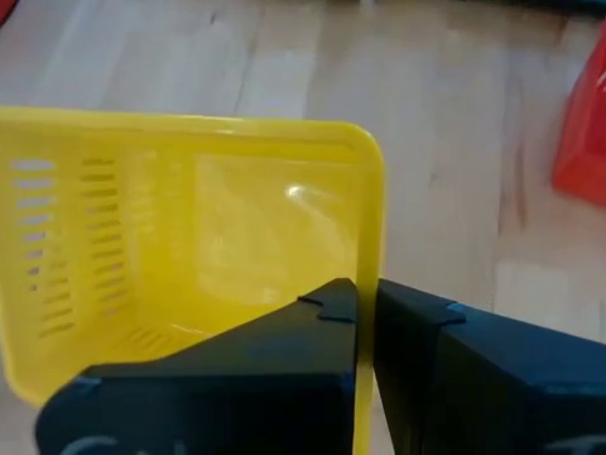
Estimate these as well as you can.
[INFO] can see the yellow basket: true
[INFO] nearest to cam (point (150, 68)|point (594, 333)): point (594, 333)
